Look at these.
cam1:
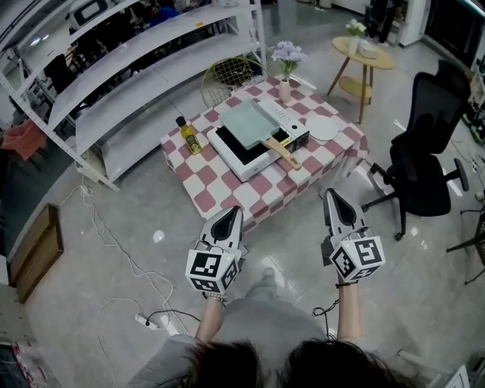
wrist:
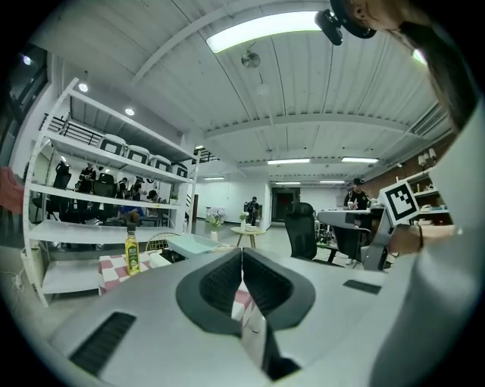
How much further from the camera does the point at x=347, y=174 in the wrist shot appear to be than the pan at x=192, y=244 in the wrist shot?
It's 3.78 m farther away.
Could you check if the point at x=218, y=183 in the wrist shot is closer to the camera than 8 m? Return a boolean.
True
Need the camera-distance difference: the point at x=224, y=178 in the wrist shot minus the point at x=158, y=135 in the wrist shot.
Roughly 4.44 m farther from the camera.
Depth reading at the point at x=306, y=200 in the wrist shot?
Its depth is about 5.15 m.
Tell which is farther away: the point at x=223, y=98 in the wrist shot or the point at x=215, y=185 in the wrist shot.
The more distant is the point at x=215, y=185 in the wrist shot.
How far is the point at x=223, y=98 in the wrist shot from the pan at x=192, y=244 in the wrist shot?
Straight line: 2.27 m.
